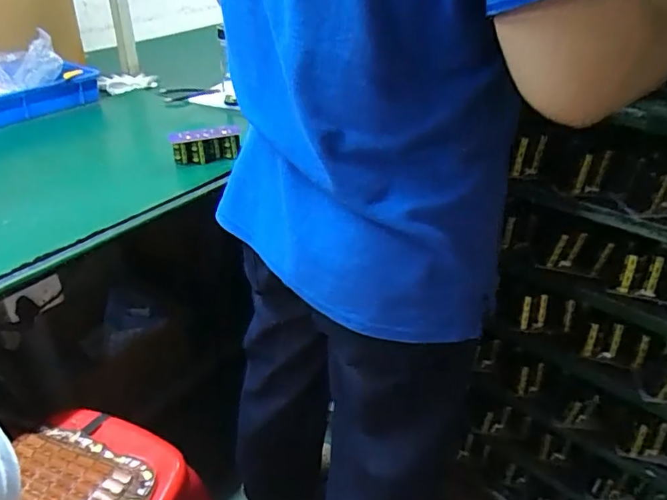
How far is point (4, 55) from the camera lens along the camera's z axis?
134.9cm

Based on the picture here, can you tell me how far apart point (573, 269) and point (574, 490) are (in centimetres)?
39.6

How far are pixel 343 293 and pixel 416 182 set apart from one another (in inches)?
5.77

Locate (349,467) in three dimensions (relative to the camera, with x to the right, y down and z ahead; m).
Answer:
(0.022, 0.317, 0.773)

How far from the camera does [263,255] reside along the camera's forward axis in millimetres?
640

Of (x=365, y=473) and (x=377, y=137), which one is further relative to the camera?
(x=365, y=473)

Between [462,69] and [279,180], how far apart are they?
219 millimetres

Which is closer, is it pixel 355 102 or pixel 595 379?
pixel 355 102

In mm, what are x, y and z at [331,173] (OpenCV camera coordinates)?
(-3, -73, 504)

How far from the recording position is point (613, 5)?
1.203 feet

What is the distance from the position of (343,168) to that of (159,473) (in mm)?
532

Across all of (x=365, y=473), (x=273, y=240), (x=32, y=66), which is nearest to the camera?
(x=273, y=240)

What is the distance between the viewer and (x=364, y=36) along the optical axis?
0.44m

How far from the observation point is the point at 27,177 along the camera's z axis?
1.14 meters

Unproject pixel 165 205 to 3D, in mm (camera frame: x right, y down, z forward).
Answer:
(-292, -77, 896)

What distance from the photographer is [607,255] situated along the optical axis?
74.6 centimetres

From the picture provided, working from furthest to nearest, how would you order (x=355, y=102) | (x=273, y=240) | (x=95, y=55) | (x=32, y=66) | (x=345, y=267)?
(x=95, y=55) > (x=32, y=66) > (x=273, y=240) > (x=345, y=267) > (x=355, y=102)

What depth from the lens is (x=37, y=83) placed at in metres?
1.33

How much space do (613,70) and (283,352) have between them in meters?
0.59

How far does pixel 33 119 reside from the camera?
1304 mm

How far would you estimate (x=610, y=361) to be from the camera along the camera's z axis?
79.9 cm

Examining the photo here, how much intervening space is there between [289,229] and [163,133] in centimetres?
100.1

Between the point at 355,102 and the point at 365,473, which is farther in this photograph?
the point at 365,473
